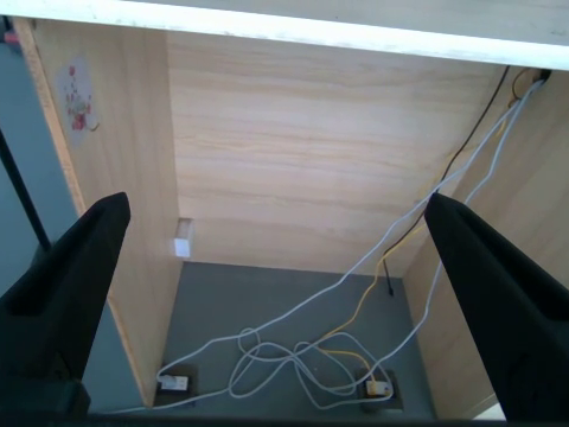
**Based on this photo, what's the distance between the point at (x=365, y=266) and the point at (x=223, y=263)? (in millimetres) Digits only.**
454

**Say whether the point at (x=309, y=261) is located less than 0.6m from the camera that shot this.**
No

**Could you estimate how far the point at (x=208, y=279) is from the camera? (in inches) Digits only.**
48.2

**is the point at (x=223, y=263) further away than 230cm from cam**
No

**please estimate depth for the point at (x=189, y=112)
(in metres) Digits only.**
0.898

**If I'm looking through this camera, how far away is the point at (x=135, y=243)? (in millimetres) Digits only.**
693

